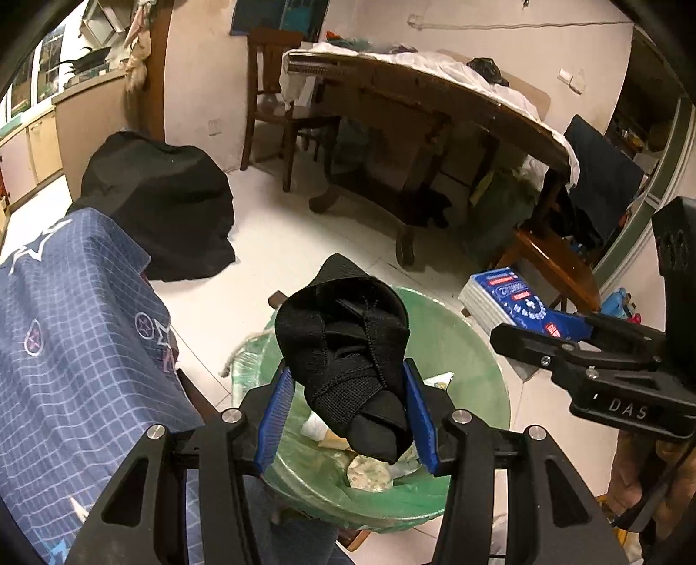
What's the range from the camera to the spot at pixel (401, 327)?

Its depth is about 10.8cm.

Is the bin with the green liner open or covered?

The bin is open at the top, with some rubbish visible inside.

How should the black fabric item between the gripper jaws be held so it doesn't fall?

Keep a firm, steady grip on it.

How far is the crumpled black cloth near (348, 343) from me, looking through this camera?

Close to 10.3cm.

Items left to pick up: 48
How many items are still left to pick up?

48 items

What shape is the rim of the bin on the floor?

Round

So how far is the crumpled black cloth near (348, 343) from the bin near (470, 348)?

Looks like 22.1cm.

